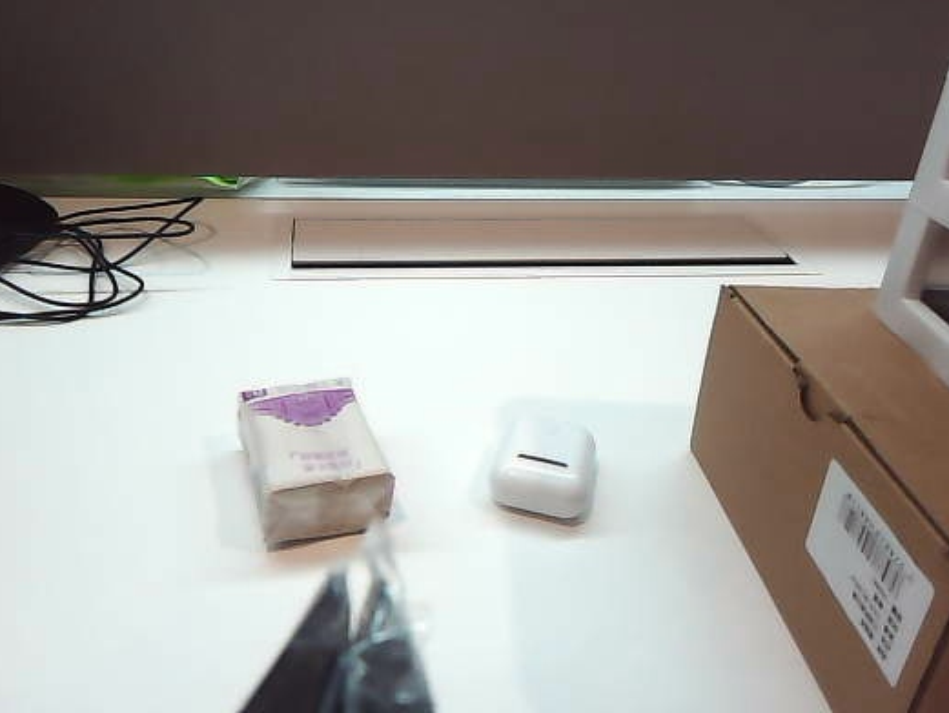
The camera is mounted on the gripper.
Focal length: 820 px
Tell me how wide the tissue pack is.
around 2.1 inches
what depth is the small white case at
around 13.5 inches
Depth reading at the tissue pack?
around 12.8 inches
